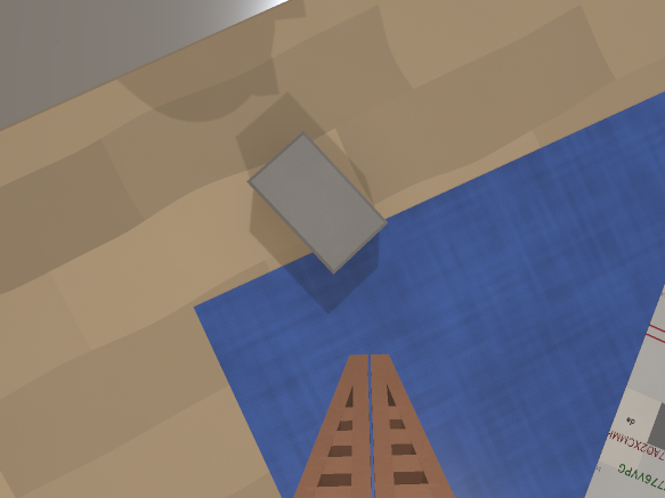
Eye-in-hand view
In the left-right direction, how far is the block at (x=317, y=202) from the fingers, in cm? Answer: Estimate: 2.0 cm to the left.
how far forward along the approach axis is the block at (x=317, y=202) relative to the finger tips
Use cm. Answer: The block at (x=317, y=202) is 9.8 cm ahead.
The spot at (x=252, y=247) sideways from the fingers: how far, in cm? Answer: 5.4 cm to the left, roughly.
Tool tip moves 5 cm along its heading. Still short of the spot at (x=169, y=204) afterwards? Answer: yes
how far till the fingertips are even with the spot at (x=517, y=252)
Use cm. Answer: About 11.9 cm along the axis.
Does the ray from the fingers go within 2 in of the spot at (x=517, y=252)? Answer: no
